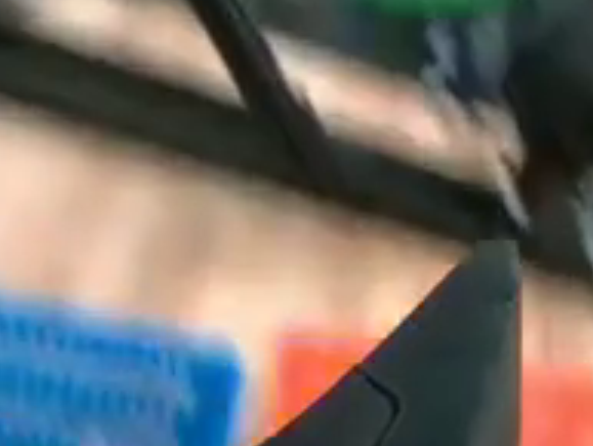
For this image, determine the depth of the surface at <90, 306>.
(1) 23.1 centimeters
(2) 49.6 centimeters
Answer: (2) 49.6 centimeters
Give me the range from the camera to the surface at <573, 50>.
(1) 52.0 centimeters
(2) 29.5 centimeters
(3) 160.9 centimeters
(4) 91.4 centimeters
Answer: (1) 52.0 centimeters
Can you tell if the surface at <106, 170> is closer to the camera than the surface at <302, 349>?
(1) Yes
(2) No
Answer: (2) No
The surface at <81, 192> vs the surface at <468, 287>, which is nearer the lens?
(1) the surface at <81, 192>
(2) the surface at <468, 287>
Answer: (2) the surface at <468, 287>
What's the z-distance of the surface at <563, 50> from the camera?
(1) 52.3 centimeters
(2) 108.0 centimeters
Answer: (1) 52.3 centimeters
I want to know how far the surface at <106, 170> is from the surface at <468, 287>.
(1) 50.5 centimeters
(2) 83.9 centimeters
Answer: (1) 50.5 centimeters
